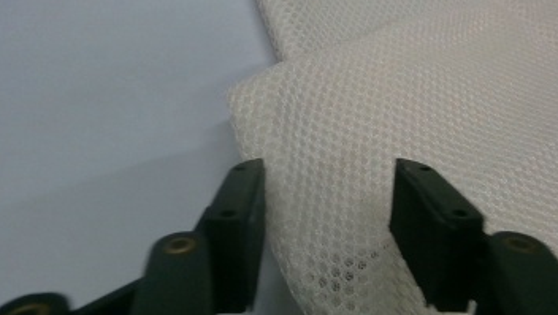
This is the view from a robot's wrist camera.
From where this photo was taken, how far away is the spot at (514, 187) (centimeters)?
14.3

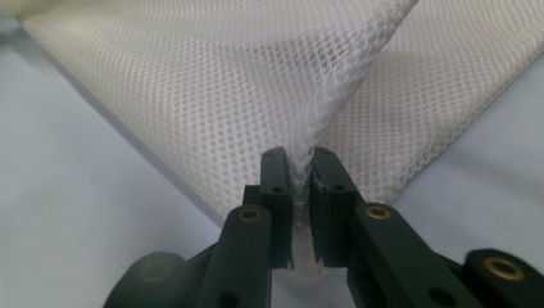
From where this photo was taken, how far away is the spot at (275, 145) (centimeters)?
12.4

